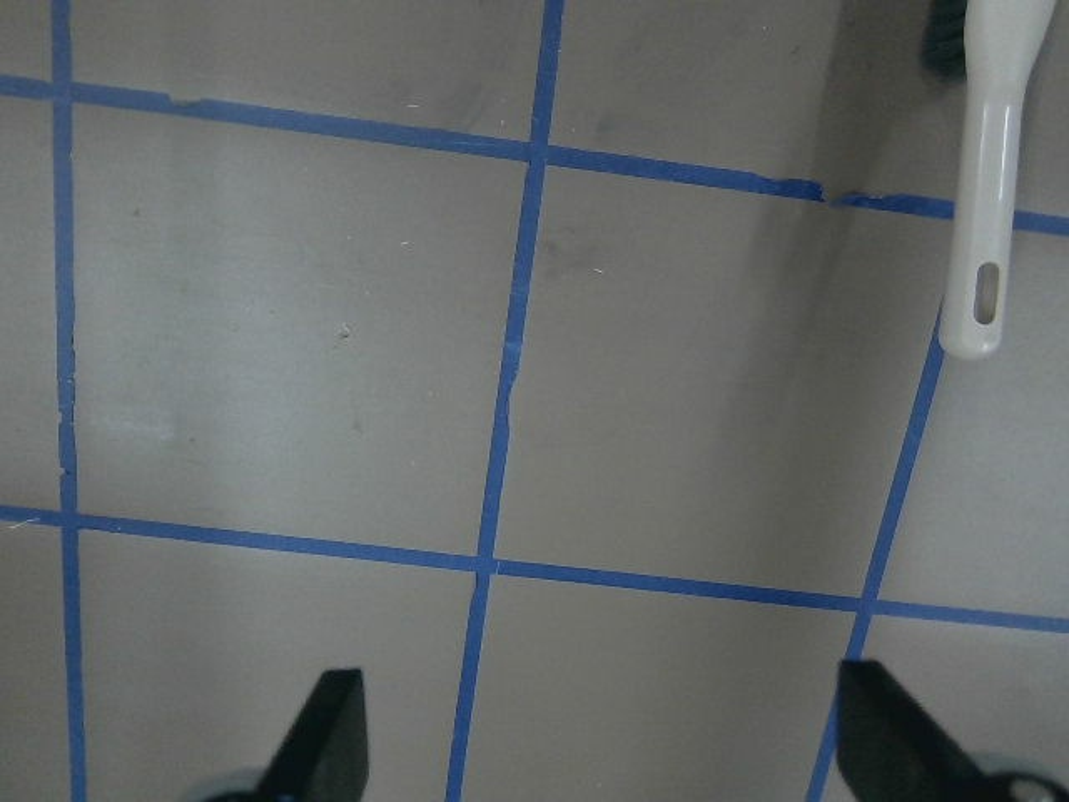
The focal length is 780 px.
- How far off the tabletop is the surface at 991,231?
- The surface at 991,231 is 8.3 cm above the tabletop.
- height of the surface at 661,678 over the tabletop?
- Measured up from the tabletop, the surface at 661,678 is at 0.0 cm.
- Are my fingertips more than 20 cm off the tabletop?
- yes
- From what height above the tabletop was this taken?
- The camera is 42.6 cm above the tabletop.
